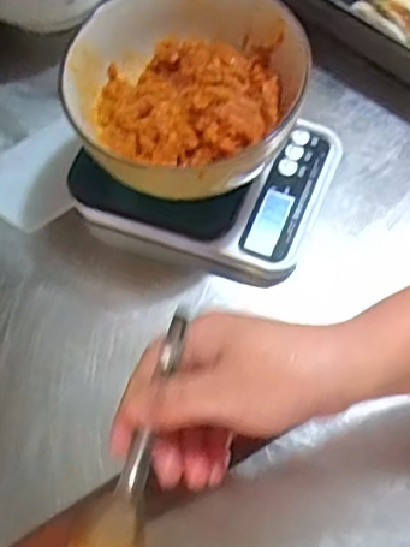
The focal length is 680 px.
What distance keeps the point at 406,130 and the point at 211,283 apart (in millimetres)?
212

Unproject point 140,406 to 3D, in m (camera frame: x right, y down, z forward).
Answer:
(-0.032, 0.066, 0.328)

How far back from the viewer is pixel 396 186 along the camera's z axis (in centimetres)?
54.2

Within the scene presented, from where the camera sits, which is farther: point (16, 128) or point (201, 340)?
point (16, 128)

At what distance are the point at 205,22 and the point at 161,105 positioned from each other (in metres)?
0.082

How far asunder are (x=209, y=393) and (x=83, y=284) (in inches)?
9.88

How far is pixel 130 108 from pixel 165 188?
6.7 cm

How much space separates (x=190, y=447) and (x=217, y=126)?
0.775 ft

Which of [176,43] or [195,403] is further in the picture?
[176,43]

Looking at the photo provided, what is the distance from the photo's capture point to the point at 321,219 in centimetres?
52.7

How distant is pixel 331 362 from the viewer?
0.990 feet

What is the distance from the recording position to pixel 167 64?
523 millimetres

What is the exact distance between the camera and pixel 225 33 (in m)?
0.528

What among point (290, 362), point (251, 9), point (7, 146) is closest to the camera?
point (290, 362)

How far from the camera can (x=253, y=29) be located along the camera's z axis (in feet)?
1.715

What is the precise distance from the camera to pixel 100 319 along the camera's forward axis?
1.711 ft

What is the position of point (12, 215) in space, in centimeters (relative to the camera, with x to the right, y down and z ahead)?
(-15.3, -4.3, 56.4)

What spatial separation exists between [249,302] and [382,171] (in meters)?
0.153

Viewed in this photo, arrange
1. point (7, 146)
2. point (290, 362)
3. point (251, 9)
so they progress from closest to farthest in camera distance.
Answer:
point (290, 362), point (251, 9), point (7, 146)

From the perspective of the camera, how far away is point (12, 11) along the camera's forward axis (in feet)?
1.971

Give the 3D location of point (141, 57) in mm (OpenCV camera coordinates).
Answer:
(-45, -154, 531)

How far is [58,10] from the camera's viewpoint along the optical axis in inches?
23.28

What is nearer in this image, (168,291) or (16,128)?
(168,291)
